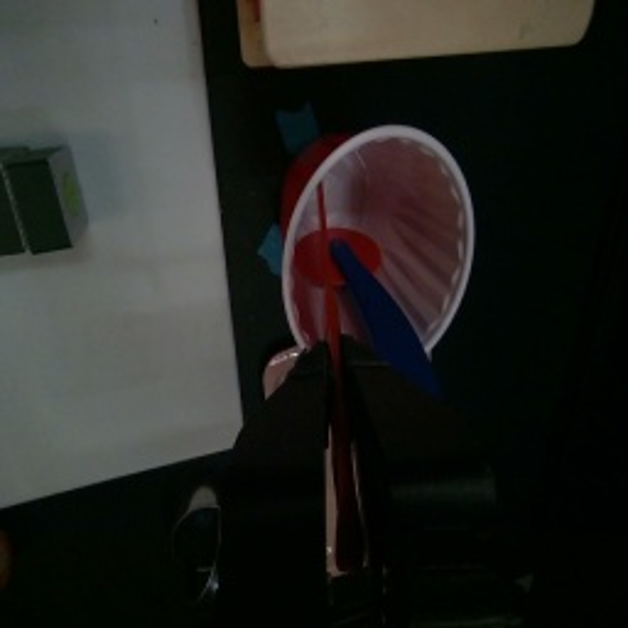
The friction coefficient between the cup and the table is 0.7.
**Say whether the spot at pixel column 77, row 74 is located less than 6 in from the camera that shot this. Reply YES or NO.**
NO

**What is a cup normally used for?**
Holding drinks

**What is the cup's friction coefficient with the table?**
The cup's friction coefficient with the table is 0.7.

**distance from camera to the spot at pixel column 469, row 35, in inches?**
6.6

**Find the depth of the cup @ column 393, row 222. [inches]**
10.3

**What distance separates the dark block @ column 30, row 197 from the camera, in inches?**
8.0

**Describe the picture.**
A dim view from above shows a dark gripper at a cup with a white interior holding a red and a blue utensil, beside a white sheet with dark green blocks and a light wooden board.

